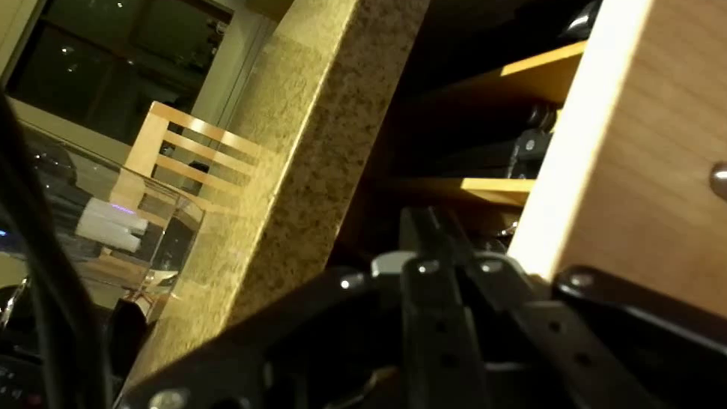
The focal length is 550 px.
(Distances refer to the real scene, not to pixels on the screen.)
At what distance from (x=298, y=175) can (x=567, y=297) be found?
0.177 m

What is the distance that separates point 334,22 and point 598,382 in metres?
0.275

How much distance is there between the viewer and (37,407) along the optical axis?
0.651m

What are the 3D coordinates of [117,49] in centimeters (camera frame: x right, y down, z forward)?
(-198.3, -125.4, 428.9)

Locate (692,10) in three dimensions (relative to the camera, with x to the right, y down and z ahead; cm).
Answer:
(10.5, -6.2, 18.1)

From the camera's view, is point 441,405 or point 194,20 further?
point 194,20

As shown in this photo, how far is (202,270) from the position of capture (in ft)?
1.487

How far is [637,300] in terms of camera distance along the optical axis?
0.383 feet

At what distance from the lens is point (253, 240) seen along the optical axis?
0.901 feet

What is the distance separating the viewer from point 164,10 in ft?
14.428

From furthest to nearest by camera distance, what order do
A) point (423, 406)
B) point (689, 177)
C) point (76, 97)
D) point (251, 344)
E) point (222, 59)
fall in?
point (222, 59) → point (76, 97) → point (689, 177) → point (251, 344) → point (423, 406)

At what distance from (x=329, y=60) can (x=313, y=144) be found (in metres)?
0.046

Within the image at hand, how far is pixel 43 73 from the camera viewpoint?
13.474 feet

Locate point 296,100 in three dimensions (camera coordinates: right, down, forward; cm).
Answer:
(-4.2, -6.4, 33.4)

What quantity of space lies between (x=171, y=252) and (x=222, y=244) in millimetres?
285

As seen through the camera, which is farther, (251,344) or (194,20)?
(194,20)

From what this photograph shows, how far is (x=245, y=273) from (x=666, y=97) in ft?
0.629

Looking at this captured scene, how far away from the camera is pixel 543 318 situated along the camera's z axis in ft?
0.338

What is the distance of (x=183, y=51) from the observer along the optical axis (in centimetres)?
448.5

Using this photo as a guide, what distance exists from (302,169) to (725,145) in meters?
0.175

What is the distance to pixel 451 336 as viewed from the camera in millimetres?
96

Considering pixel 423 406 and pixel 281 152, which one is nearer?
pixel 423 406

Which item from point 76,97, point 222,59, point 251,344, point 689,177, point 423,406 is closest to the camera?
point 423,406
